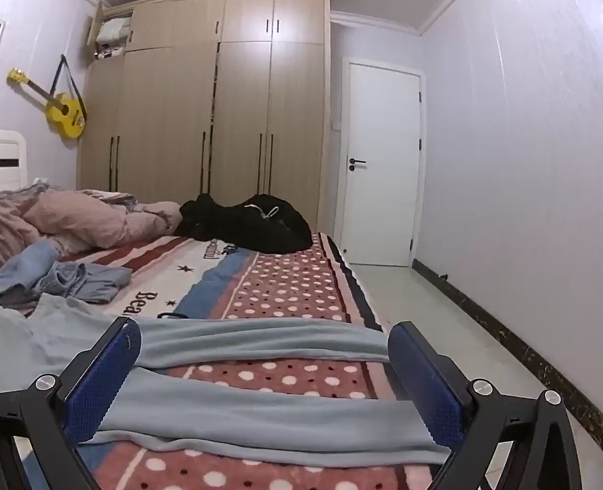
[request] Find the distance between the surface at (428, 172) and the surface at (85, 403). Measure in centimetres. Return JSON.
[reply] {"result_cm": 300.4}
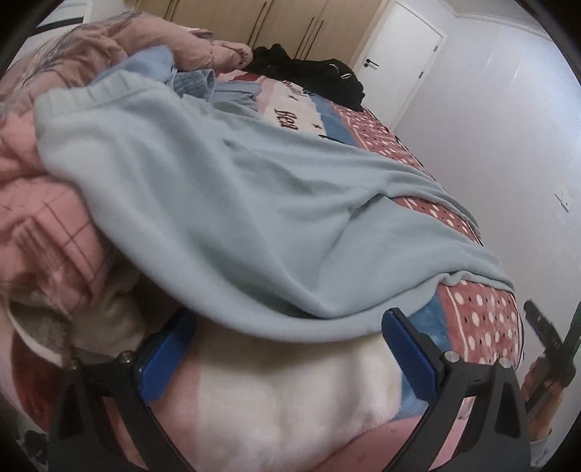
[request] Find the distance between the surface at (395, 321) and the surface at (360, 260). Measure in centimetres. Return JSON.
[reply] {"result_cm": 9.3}
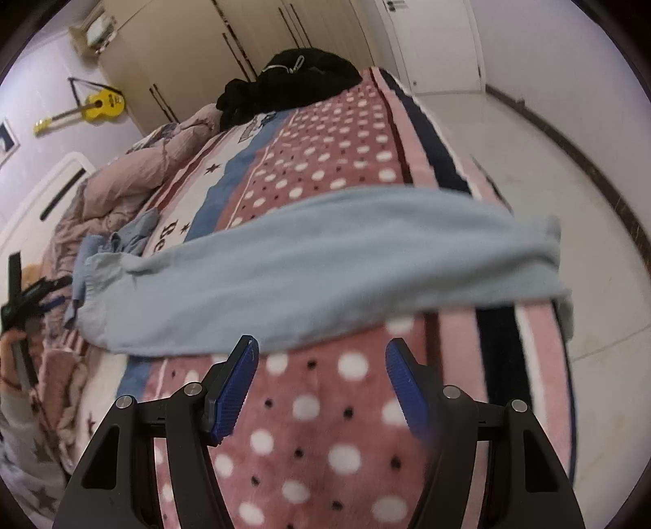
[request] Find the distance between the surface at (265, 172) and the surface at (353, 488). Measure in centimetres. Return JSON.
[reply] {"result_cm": 43.9}
